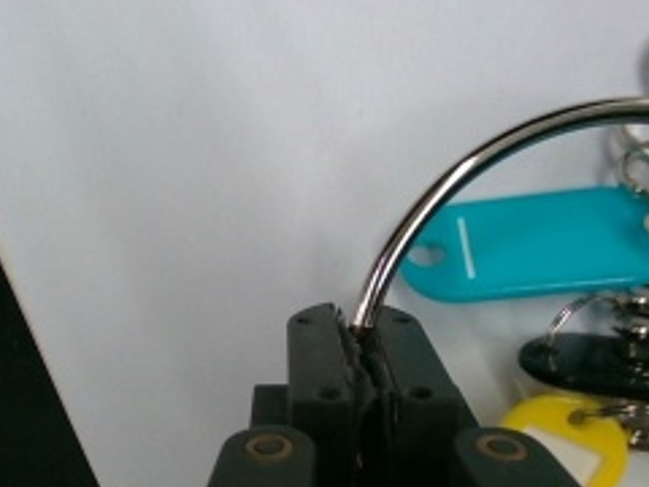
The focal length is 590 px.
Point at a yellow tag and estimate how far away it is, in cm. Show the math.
Pixel: (585, 445)
Edges: (530, 398), (620, 472)
Apparent size = √((620 − 530)² + (472 − 398)²) = 117 px
Real size ≈ 1.9 cm
Depth = focal length × real size ÷ apparent size = 590 × 1.9 ÷ 117 = 9.6 cm
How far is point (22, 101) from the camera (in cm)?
13.2
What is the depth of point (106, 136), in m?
0.128
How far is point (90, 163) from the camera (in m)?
0.129
